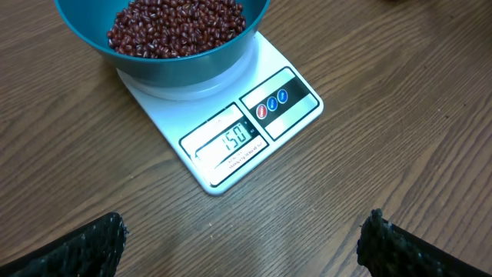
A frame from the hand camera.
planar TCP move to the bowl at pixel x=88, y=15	13.3 centimetres left, then 7.5 centimetres up
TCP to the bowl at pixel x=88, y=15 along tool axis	16.1 centimetres
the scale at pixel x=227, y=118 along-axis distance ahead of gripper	15.6 centimetres
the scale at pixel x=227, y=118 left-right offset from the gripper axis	1.8 centimetres left
